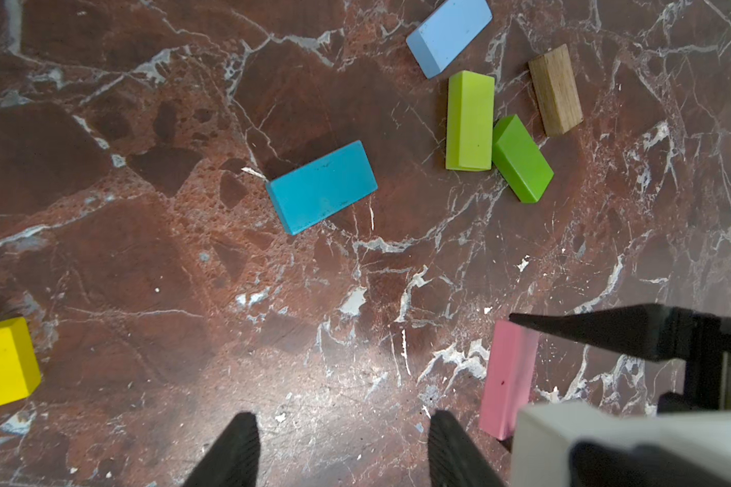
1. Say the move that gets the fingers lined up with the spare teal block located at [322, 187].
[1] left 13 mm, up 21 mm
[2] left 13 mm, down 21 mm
[1]
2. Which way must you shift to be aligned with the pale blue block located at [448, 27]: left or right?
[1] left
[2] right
[2]
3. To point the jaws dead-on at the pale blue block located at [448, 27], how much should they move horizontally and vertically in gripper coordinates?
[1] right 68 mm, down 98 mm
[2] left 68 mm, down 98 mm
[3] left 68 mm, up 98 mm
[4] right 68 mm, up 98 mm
[4]
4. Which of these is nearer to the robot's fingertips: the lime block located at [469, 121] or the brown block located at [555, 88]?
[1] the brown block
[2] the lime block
[2]
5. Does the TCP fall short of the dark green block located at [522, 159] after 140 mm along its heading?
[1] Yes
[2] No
[1]
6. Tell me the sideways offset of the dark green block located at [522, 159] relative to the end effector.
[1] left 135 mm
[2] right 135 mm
[2]
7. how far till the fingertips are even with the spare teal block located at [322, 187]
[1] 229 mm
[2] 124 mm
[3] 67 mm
[2]
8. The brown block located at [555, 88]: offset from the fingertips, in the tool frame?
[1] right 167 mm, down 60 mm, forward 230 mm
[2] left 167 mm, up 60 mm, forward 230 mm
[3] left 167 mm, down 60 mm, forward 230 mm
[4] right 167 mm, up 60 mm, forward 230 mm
[4]
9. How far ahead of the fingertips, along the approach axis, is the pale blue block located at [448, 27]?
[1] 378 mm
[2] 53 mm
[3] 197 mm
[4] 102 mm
[3]
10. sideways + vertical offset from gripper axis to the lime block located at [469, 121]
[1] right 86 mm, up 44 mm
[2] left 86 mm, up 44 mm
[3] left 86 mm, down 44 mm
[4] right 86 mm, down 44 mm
[1]
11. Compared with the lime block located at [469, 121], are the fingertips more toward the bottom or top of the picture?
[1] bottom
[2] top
[1]
